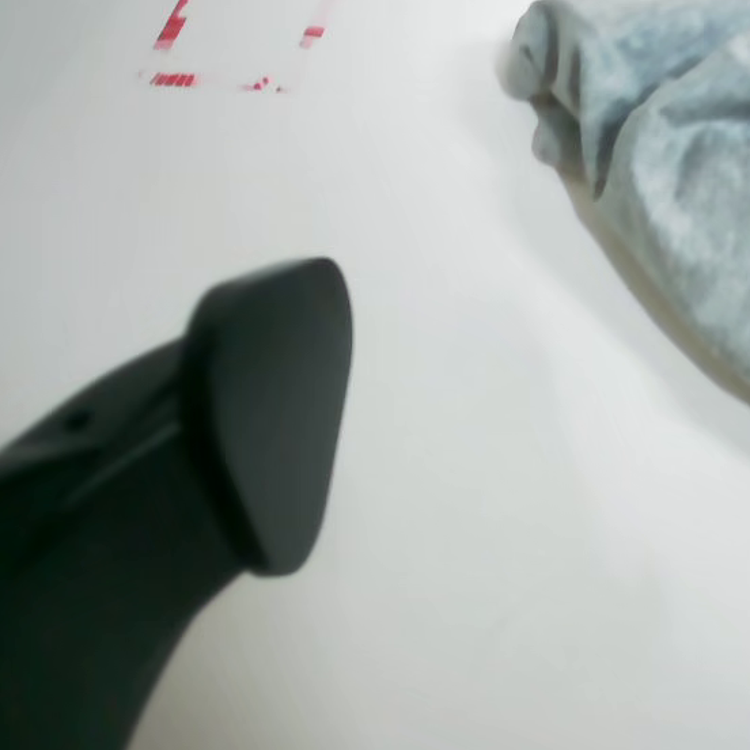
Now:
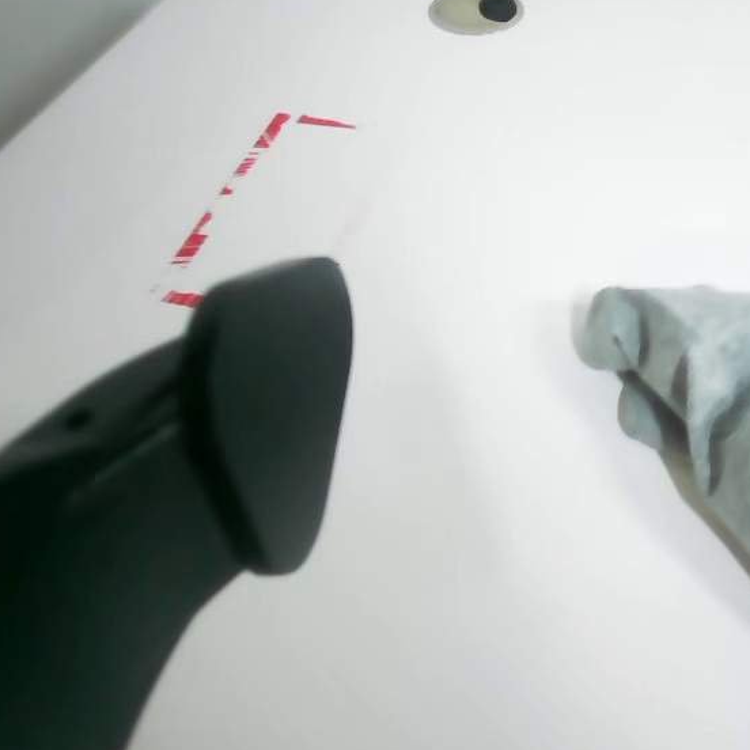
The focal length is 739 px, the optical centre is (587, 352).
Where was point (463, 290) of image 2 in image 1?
[445, 40]
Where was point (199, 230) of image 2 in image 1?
[176, 14]
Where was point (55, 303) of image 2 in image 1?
[47, 89]
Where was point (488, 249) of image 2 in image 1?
[468, 0]
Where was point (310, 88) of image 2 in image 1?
out of view
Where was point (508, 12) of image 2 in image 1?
out of view
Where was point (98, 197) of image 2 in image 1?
out of view
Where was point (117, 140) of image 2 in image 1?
out of view
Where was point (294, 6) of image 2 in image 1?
out of view
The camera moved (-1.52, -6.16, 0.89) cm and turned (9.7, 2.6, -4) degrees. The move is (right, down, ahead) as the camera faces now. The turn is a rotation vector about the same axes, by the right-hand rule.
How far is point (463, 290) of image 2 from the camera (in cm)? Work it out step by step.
In image 1: (445, 40)
Lens distortion: small
Without the rotation = (445, 40) rotated by (-9.7, -2.6, 4) degrees = (436, 167)
Parallax in y = 167 − 290 = -123 px
Pixels from centre = 167 − 352 = -185 px
Depth = (focal length × move down − pixels from centre × move ahead) ÷ parallax = (739 × (-6.16) − (-185) × 0.89) ÷ (-123) = (-4552.24 − (-164.65)) ÷ (-123) = -4387.59 ÷ (-123) = 35.7 cm
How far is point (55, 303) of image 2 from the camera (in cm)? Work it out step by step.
In image 1: (47, 89)
Lens distortion: small
Without the rotation = (47, 89) rotated by (-9.7, -2.6, 4) degrees = (37, 180)
Parallax in y = 180 − 303 = -123 px
Pixels from centre = 180 − 352 = -172 px
Depth = (focal length × move down − pixels from centre × move ahead) ÷ parallax = (739 × (-6.16) − (-172) × 0.89) ÷ (-123) = (-4552.24 − (-153.08)) ÷ (-123) = -4399.16 ÷ (-123) = 35.8 cm
